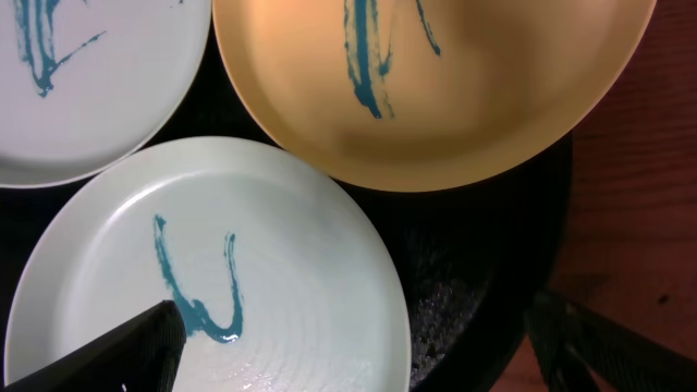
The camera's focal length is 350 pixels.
Your fingertips get to the yellow plate near (457, 98) if you move the hand 0.05 m right, 0.04 m up and 0.09 m forward.
